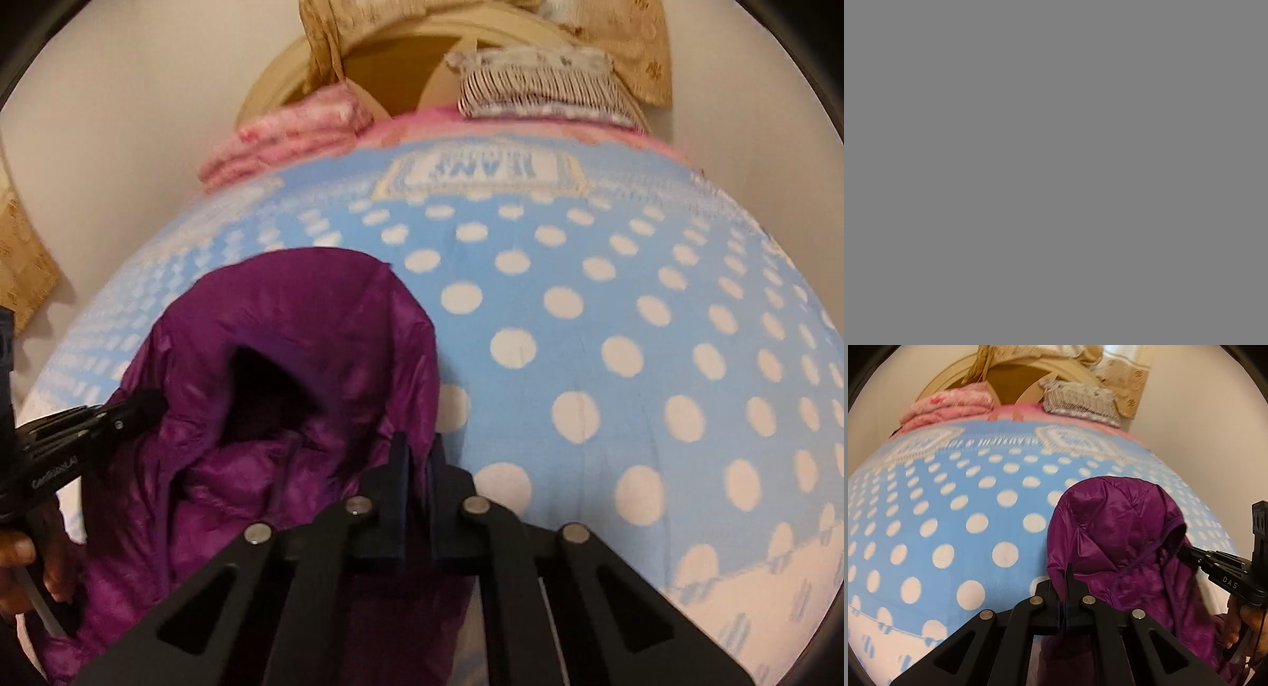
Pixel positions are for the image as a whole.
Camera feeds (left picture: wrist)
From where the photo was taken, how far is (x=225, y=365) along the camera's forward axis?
13.7cm

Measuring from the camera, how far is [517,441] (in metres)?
0.15

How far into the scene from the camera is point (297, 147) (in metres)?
0.76

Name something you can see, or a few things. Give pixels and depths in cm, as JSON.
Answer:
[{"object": "jacket", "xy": [295, 338], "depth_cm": 13.3}, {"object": "bedspread", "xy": [606, 344], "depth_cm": 17.4}]

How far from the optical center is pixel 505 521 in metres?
0.07

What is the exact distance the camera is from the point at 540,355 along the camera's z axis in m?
0.18

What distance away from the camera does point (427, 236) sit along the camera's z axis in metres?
0.29

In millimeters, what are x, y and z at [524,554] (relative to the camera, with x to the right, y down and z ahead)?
(25, 42, 59)

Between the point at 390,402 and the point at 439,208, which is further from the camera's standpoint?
the point at 439,208

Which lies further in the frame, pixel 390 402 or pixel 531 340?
pixel 531 340

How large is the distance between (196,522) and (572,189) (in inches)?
18.62

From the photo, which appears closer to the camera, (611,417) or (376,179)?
(611,417)

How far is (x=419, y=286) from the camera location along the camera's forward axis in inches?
9.36

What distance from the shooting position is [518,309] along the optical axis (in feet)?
0.67

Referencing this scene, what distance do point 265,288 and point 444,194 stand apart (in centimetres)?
28.6

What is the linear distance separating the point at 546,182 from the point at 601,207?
92mm

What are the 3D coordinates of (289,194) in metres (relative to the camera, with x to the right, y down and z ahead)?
(-0.212, -0.290, 0.487)

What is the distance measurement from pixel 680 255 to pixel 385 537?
0.33 m
